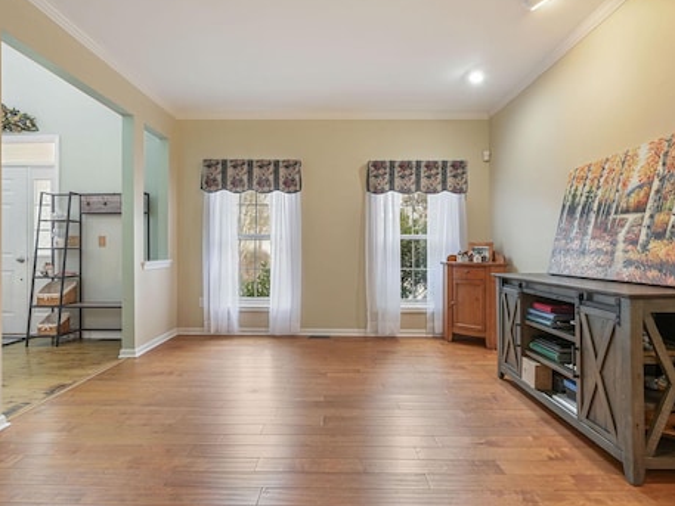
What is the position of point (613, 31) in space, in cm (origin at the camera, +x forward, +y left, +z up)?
(282, -188, 152)

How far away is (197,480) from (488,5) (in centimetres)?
340

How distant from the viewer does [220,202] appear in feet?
16.5

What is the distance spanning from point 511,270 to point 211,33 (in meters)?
3.71

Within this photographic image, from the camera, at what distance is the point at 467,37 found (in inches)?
130

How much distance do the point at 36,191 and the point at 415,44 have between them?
4.69 metres

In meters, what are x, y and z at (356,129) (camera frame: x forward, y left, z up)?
(5.07, -0.23, 1.54)

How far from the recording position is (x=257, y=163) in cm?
498

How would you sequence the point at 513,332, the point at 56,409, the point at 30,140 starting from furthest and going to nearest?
the point at 30,140, the point at 513,332, the point at 56,409

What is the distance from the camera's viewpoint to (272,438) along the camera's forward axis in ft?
7.69

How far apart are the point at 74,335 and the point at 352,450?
4.23 metres

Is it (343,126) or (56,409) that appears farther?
(343,126)

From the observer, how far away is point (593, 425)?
2215 millimetres

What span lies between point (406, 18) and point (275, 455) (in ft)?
9.93

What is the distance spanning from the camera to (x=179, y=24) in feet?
10.0

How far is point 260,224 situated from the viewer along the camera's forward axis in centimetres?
518

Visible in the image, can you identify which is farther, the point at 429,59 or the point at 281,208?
the point at 281,208

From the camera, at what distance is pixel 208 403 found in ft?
9.42

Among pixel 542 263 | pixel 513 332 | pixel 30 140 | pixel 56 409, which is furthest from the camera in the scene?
pixel 30 140

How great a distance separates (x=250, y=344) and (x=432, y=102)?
3465 mm

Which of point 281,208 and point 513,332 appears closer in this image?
point 513,332

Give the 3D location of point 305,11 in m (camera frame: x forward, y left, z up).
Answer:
(2.88, 0.24, 1.72)

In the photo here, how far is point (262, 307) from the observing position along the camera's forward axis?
16.8 feet
